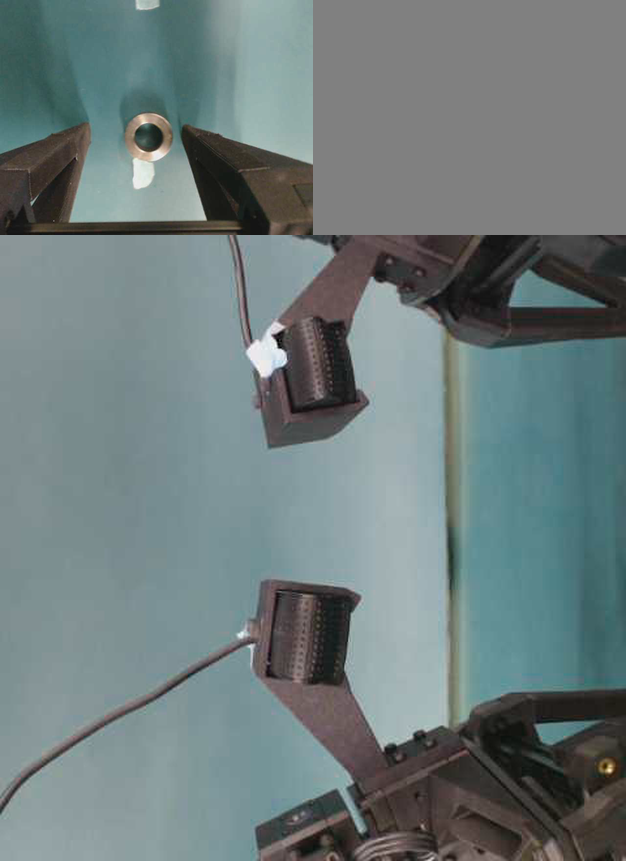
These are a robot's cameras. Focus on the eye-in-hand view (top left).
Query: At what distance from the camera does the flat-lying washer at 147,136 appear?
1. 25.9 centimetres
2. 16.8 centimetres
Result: 2
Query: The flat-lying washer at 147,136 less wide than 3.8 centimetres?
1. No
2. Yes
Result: 2
